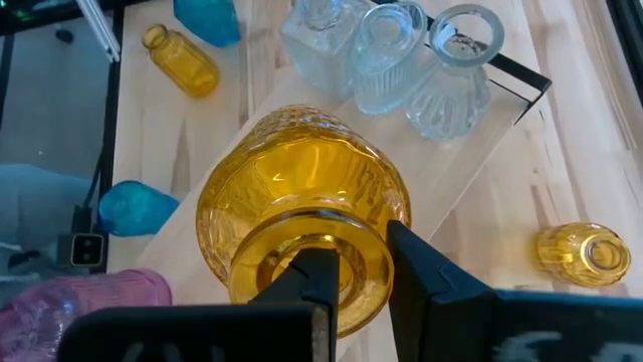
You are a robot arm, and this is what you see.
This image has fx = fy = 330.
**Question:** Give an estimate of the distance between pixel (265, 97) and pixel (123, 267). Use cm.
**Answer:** 32.2 centimeters

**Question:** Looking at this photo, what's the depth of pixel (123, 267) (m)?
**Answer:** 0.466 meters

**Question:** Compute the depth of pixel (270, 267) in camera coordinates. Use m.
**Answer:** 0.086 meters

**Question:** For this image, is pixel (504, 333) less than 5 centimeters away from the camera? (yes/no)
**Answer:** yes

